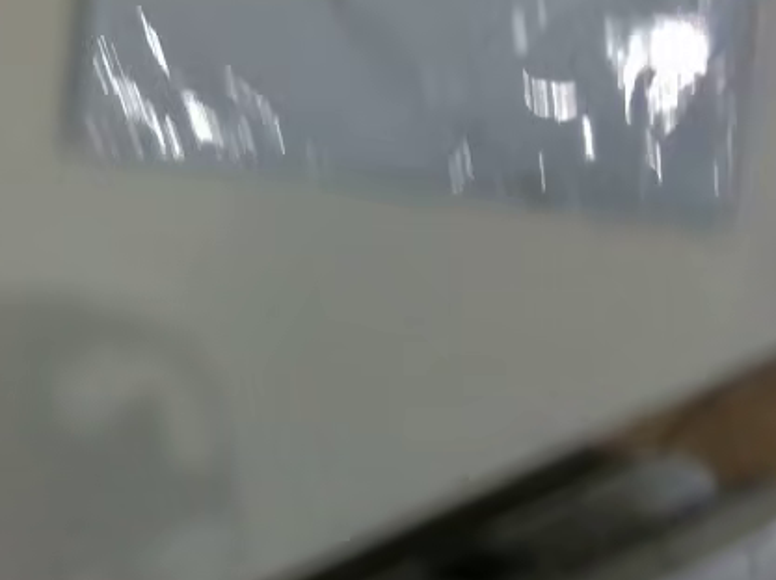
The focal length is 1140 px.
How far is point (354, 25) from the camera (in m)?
0.506
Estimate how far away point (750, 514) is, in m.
0.958
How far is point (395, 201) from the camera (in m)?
0.520
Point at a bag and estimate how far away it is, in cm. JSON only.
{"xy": [417, 75], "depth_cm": 51.7}
